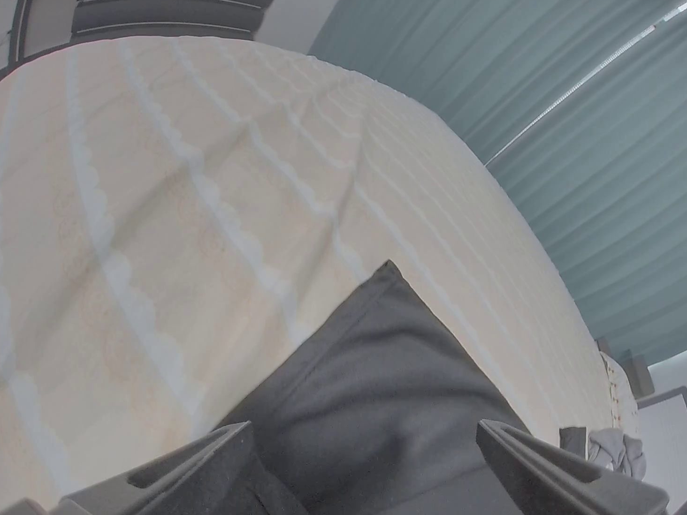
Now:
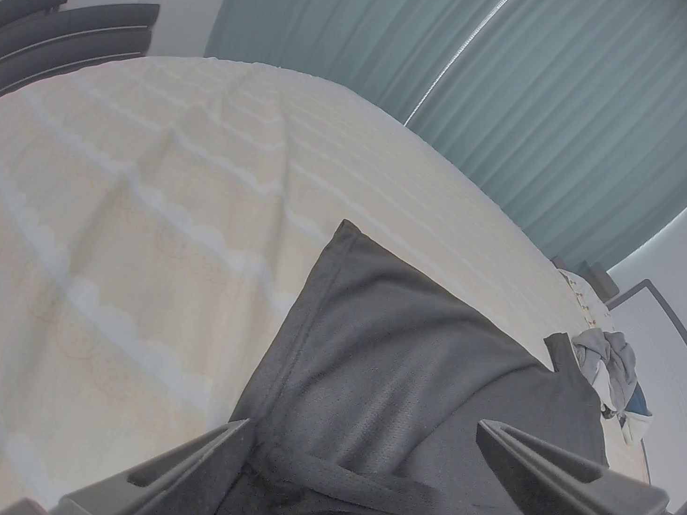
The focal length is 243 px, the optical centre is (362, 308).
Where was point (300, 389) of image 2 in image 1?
[285, 424]
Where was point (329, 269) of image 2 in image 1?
[356, 310]
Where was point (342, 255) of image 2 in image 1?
[373, 298]
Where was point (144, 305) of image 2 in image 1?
[168, 298]
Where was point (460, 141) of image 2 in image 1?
[537, 195]
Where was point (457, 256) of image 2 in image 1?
[497, 320]
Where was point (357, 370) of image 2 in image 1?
[347, 422]
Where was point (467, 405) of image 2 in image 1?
[449, 486]
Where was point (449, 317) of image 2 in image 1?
[463, 388]
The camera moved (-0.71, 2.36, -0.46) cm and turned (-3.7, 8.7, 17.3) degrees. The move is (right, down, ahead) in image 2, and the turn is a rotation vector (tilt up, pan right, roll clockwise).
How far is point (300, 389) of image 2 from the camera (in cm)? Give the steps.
In image 1: (285, 424)
Lens distortion: too large to triangulate
Depth ≈ 11.8 cm
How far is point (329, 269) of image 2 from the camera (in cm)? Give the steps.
In image 1: (356, 310)
Lens distortion: small
Corrected for the turn = (356, 310) rotated by (3.7, -8.7, -17.3) degrees = (318, 302)
Shift in y = 302 - 269 = 33 px
Pixels from centre = 302 - 308 = -6 px
Depth = (focal length · move down - pixels from centre · move ahead) / shift = (243 · 2.36 - (-6) · (-0.46)) / 33 = (573.48 - 2.76) / 33 = 570.72 / 33 = 17.3 cm
